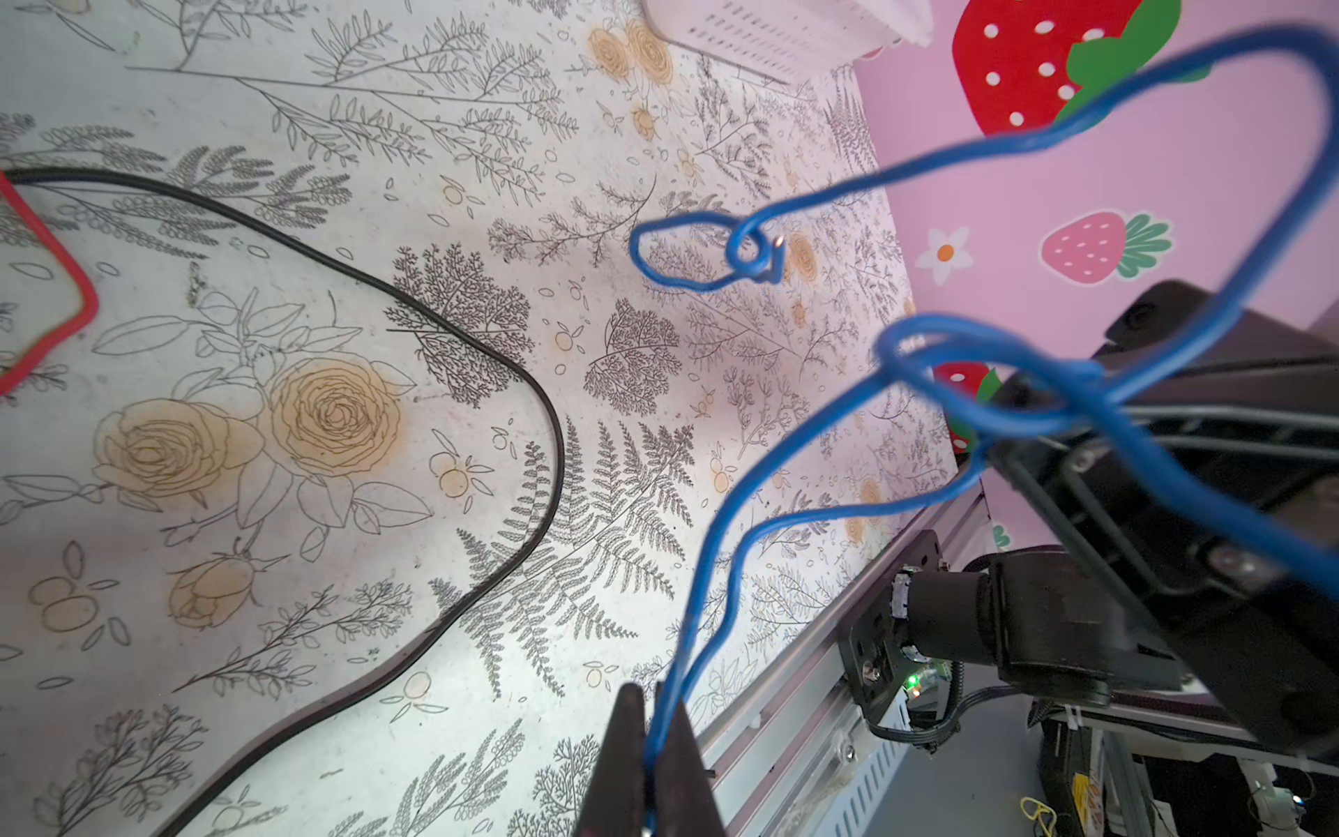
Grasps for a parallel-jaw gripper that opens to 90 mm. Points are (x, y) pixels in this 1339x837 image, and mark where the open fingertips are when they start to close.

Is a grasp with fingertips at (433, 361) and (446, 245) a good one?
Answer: No

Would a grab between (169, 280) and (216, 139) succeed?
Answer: Yes

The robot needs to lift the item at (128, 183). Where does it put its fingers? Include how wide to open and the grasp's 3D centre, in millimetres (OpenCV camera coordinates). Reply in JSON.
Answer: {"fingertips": [[198, 294], [236, 144]], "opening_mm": 50, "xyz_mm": [-134, -65, 145]}

